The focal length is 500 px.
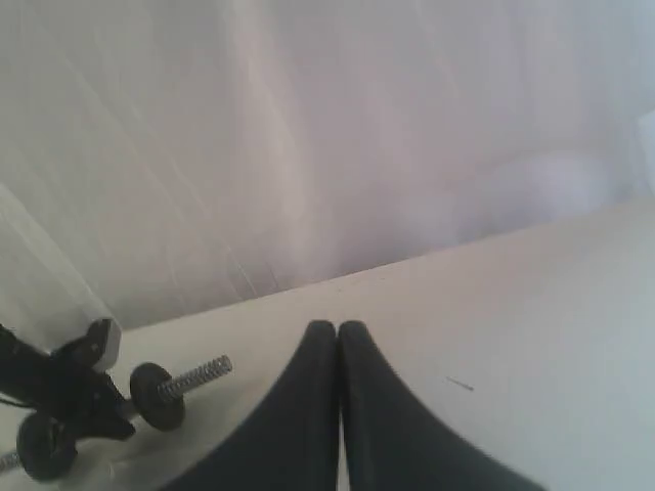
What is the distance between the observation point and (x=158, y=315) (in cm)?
94.4

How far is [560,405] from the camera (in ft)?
1.509

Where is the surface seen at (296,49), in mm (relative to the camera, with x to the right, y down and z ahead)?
(-42, -243, 708)

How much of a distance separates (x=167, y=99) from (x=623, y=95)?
65.0cm

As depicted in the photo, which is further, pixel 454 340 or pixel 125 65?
pixel 125 65

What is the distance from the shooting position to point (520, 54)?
0.689 m

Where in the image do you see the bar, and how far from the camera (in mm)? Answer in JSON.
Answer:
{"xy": [193, 375], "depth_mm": 586}

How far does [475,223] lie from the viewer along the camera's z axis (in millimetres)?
806

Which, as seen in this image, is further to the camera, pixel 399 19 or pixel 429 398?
pixel 399 19

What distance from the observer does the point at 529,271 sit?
2.103 ft

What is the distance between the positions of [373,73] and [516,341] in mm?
402

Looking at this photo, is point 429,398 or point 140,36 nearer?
point 429,398

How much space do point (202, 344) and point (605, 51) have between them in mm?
703

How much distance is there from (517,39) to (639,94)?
18.9 cm

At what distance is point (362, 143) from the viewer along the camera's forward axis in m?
0.763

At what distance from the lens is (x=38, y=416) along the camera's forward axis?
59.4cm

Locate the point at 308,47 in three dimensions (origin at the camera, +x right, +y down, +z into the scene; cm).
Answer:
(-2.5, -24.5, 70.4)

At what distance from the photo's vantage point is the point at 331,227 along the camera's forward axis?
831mm
